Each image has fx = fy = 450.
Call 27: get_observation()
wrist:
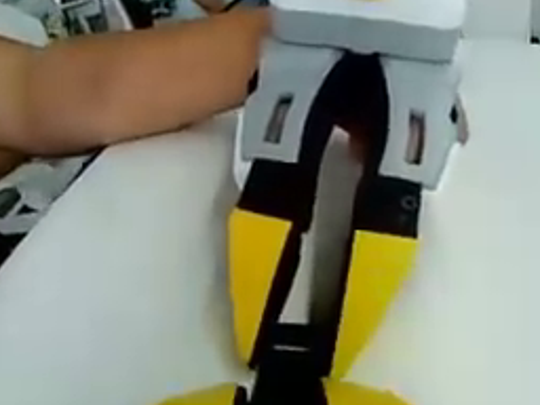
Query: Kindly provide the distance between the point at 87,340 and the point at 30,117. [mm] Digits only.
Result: 236
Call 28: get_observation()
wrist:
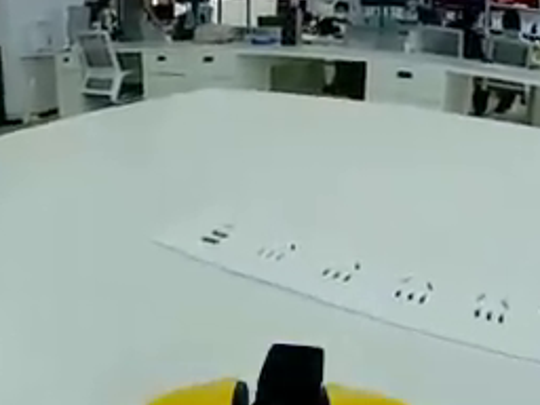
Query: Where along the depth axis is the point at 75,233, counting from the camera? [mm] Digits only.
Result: 294
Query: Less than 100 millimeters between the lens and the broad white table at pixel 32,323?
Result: no
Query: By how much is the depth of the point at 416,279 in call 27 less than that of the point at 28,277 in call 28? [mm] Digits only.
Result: 50
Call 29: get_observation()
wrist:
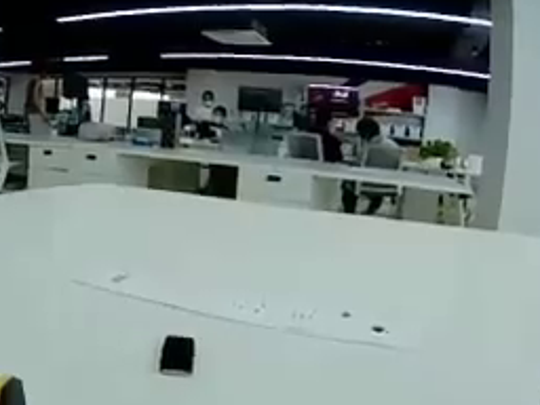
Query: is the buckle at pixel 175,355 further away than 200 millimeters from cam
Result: yes
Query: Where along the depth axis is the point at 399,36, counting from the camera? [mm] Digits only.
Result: 4487
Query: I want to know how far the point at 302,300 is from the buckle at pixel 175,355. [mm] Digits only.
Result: 148
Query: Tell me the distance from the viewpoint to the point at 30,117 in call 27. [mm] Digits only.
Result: 328
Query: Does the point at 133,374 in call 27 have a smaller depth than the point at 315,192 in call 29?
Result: yes
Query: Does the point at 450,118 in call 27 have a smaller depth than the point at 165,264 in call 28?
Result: yes
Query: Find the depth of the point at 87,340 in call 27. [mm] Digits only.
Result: 172
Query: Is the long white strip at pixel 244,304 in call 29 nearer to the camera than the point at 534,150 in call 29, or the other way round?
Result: long white strip at pixel 244,304 in call 29
